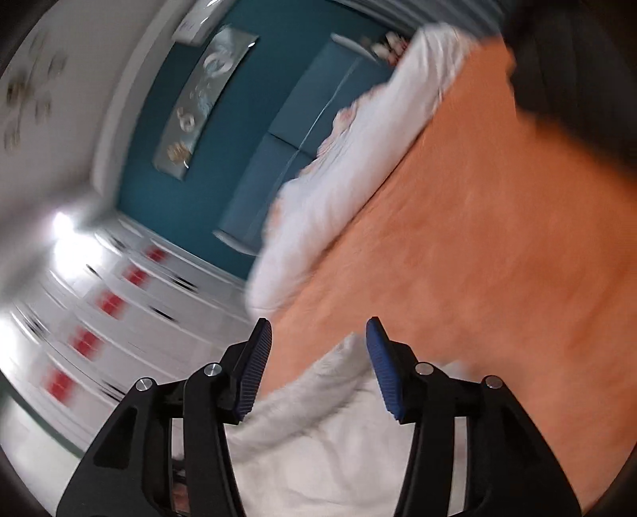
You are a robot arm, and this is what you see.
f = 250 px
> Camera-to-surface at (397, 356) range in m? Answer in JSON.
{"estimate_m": 0.088}
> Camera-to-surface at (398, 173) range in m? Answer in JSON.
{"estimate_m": 0.794}
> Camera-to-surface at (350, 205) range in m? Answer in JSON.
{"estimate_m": 0.913}
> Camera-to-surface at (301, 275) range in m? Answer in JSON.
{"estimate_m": 1.137}
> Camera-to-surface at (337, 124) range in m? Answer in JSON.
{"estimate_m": 1.273}
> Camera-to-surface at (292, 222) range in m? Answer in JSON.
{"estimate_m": 1.078}
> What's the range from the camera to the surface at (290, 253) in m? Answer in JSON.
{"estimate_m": 1.089}
